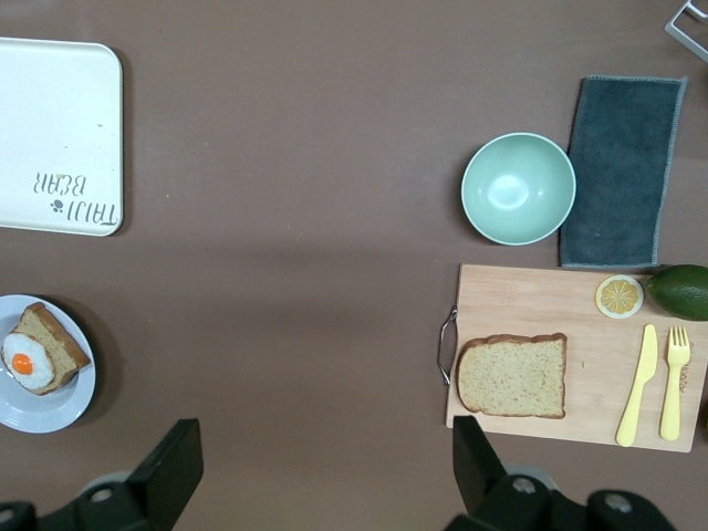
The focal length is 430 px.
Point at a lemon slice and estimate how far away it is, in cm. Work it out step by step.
Position in the image: (617, 295)
Edge pixels: (595, 296), (643, 296)
Size in the image = 643 - 595 = 48 px
True size ≈ 5.9 cm
Distance from the camera = focal length · true size / size in the image = 430 · 5.9 / 48 = 52.9 cm
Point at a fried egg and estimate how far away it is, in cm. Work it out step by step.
Position in the image: (25, 358)
Edge pixels: (10, 333), (43, 385)
Size in the image = √((43 - 10)² + (385 - 333)²) = 62 px
True size ≈ 9.1 cm
Distance from the camera = focal length · true size / size in the image = 430 · 9.1 / 62 = 63.1 cm
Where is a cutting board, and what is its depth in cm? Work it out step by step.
Position in the image: (517, 301)
Edge pixels: (570, 439), (588, 272)
Size in the image = √((588 - 570)² + (439 - 272)²) = 168 px
True size ≈ 23.6 cm
Distance from the camera = focal length · true size / size in the image = 430 · 23.6 / 168 = 60.4 cm
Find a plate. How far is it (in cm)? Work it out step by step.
Position in the image: (60, 87)
Edge pixels: (61, 41), (61, 231)
Size in the image = 231 - 41 = 190 px
True size ≈ 26.8 cm
Distance from the camera = focal length · true size / size in the image = 430 · 26.8 / 190 = 60.7 cm
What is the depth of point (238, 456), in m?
0.664
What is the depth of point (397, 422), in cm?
62.5
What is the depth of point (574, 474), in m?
0.606
